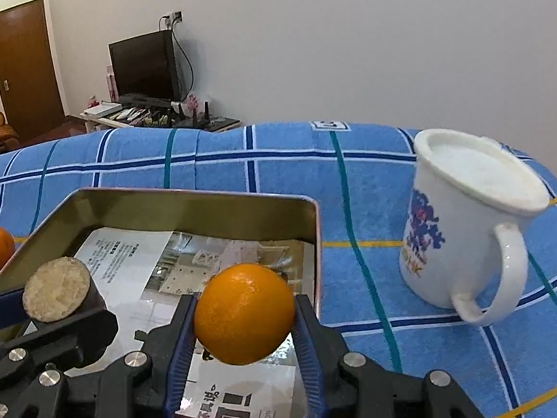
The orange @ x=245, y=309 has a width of 4 cm.
